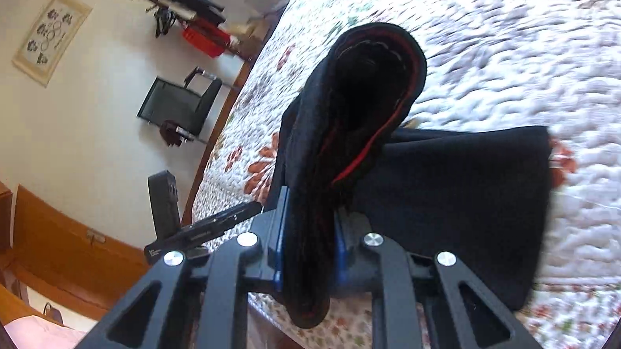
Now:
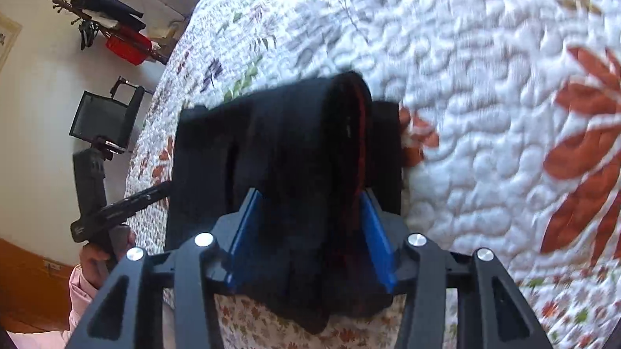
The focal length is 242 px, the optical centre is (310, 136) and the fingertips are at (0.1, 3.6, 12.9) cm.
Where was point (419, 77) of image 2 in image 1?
[561, 111]
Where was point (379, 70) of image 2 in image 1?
[530, 101]
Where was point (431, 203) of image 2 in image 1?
[566, 218]
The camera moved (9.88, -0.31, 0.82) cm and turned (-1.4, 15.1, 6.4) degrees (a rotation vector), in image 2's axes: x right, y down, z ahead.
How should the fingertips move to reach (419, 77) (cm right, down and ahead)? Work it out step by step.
In image 1: (561, 111)
Lens distortion: too large to triangulate
Depth ≈ 16.9 cm
Right of the camera ≈ 8.4 cm
Down from the camera ≈ -4.5 cm
From the fingertips = (right, down, depth) − fingertips = (8.4, -4.5, 16.9) − (0.1, 3.6, 12.9) = (8.3, -8.1, 4.0) cm
Between the fingers? no
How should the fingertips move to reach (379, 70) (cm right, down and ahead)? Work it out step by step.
In image 1: (530, 101)
Lens distortion: too large to triangulate
Depth ≈ 19.6 cm
Right of the camera ≈ 5.9 cm
Down from the camera ≈ -5.6 cm
From the fingertips = (right, down, depth) − fingertips = (5.9, -5.6, 19.6) − (0.1, 3.6, 12.9) = (5.8, -9.2, 6.7) cm
Between the fingers? no
